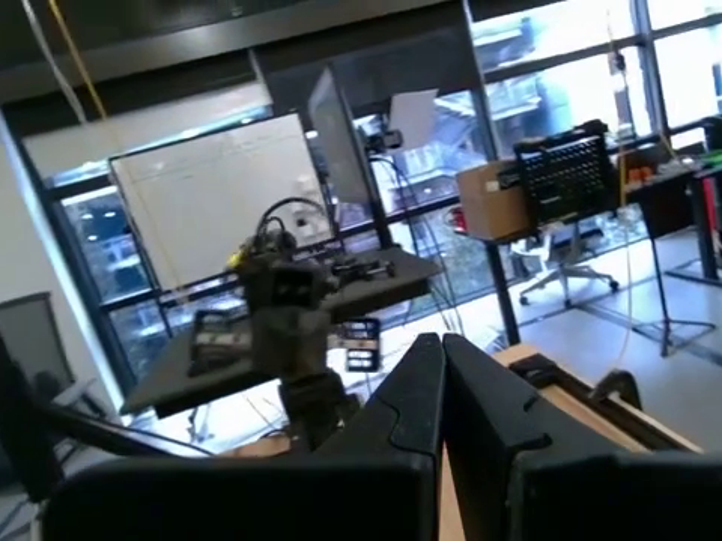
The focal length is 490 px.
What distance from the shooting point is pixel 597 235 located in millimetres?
3452

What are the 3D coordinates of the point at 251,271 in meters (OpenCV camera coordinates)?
(-0.120, 0.001, 0.552)

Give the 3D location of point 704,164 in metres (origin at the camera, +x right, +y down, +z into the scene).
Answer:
(1.948, -0.602, 2.585)

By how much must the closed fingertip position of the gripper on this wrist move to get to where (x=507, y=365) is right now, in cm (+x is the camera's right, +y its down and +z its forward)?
(23.5, 14.7, 71.6)

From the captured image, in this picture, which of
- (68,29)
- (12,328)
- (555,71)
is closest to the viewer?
(12,328)

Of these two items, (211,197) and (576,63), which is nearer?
(211,197)

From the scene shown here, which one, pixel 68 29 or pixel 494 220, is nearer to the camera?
pixel 494 220

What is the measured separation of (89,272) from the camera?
138.39 inches

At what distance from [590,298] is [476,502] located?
358.0cm

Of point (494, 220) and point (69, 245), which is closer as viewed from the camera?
point (494, 220)

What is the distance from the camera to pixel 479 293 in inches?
148.49

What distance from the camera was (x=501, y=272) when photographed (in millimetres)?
2755

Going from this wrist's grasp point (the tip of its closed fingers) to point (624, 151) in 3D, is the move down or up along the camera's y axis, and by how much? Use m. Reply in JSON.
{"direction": "up", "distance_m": 0.677}

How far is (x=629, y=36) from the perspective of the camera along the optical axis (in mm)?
3835

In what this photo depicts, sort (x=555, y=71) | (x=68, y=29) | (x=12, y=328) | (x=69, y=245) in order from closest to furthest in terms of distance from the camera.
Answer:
(x=12, y=328) → (x=68, y=29) → (x=69, y=245) → (x=555, y=71)

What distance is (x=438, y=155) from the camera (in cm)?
372.8

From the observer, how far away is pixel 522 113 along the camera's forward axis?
3788mm

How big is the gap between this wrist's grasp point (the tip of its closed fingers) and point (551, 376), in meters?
0.719

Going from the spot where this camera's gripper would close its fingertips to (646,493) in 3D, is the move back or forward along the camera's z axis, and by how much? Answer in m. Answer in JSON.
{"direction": "back", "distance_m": 0.074}

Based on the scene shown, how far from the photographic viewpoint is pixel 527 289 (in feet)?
11.926

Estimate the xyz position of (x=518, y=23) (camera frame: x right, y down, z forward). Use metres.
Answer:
(1.237, -1.946, 3.709)

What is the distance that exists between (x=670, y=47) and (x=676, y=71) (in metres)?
0.206

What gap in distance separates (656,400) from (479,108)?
2.538 m

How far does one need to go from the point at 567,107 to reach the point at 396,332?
229.7cm

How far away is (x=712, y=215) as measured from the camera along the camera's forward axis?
116.99 inches

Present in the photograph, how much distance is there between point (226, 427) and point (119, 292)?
1318mm

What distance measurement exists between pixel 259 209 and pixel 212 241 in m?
0.362
